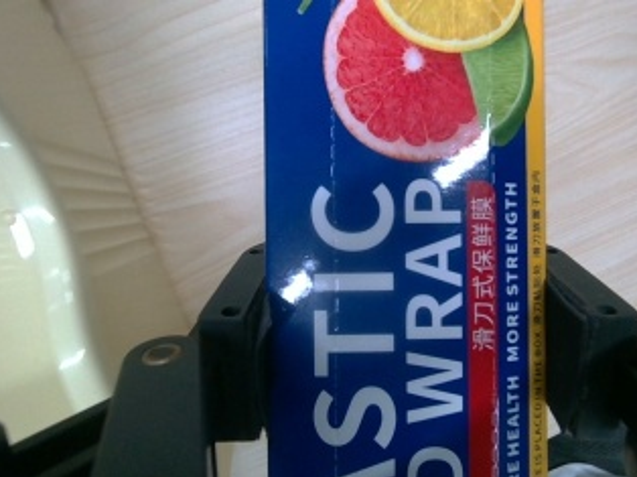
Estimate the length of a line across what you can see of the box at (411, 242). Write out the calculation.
True span ~ 5.2 cm
Endpoints: (266, 244), (542, 242)
Span in pixels = sqrt((542 - 266)**2 + (244 - 242)**2) = 276 px
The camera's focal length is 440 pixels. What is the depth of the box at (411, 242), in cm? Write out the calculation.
Depth = focal length * true span / span in pixels = 440 * 5.2 / 276 = 8.3 cm
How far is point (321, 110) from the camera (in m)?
0.082
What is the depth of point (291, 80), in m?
0.082
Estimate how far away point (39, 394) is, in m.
0.267
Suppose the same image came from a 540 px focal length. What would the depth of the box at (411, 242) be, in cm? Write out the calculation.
Depth = focal length * true span / span in pixels = 540 * 5.2 / 276 = 10.2 cm
